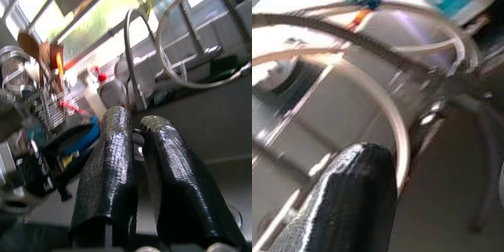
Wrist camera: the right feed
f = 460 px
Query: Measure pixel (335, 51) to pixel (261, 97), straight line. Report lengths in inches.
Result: 5.5
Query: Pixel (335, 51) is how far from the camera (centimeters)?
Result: 48.5
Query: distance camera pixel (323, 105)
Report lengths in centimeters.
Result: 53.8
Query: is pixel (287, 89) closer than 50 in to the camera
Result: Yes
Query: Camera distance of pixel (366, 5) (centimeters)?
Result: 41.5
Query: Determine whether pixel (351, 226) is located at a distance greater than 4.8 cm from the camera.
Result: Yes
